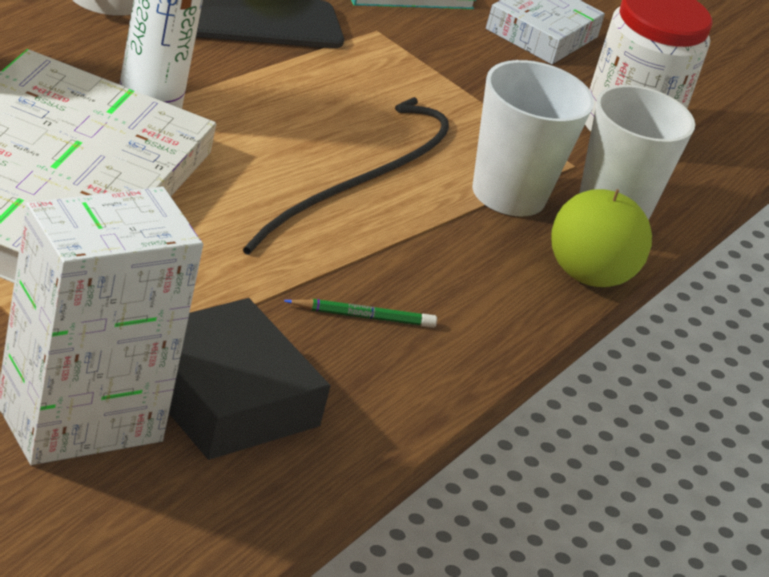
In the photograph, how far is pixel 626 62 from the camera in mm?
1858

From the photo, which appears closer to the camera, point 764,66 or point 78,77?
point 78,77

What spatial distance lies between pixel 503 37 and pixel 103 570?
2.706ft

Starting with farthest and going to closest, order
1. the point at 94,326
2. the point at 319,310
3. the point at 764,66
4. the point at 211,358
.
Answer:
1. the point at 764,66
2. the point at 319,310
3. the point at 211,358
4. the point at 94,326

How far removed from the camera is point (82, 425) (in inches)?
56.08

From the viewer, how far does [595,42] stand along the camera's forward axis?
2057mm

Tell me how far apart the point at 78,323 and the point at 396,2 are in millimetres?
748

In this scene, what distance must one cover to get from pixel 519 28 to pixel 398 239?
36.7 cm

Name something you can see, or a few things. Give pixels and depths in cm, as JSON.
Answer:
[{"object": "box", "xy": [97, 322], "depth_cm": 137.3}, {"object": "cup", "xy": [635, 143], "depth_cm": 171.7}]

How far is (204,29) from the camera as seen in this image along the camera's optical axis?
189.9 centimetres

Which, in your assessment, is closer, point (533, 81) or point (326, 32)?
point (533, 81)

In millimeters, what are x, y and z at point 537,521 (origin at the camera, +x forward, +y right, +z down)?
(2462, 171, 261)

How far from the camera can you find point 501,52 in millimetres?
2001

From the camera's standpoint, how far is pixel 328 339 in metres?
1.601

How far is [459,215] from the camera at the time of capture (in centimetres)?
176.7

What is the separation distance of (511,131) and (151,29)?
294mm

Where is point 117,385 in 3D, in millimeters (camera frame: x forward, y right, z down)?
(1417, -173, 63)

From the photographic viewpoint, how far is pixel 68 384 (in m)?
1.395
